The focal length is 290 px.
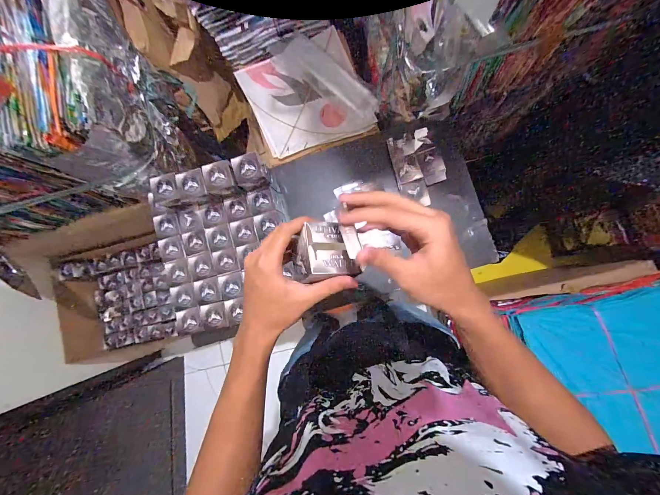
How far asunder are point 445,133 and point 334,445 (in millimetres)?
711

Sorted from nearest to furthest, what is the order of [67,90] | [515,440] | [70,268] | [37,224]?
[515,440], [67,90], [37,224], [70,268]

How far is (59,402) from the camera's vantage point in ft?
3.315

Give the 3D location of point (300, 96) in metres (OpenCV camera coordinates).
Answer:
(-0.089, -0.464, 0.878)

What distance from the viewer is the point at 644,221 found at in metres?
0.907

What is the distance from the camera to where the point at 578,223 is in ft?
3.607

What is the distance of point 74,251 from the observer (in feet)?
3.222

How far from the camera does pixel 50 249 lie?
0.913 metres

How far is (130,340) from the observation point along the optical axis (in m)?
1.157

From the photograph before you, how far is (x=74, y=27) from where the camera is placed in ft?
1.678

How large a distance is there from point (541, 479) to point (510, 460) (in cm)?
1.7

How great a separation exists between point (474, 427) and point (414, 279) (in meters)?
0.120

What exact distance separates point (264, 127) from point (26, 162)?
0.545m

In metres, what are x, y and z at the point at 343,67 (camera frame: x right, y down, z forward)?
(0.041, -0.544, 0.865)

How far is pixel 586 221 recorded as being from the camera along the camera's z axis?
107.5 centimetres

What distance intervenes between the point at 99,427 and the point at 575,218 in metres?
1.997

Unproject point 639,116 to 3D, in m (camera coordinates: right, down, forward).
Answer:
(0.911, -0.385, 0.840)

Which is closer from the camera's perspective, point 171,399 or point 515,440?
point 515,440

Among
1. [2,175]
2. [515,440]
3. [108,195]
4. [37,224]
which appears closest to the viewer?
[515,440]

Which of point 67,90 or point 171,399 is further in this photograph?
point 171,399

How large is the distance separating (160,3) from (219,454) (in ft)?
4.255

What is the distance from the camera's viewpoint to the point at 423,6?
0.514 m

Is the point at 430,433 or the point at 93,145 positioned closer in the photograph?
the point at 430,433
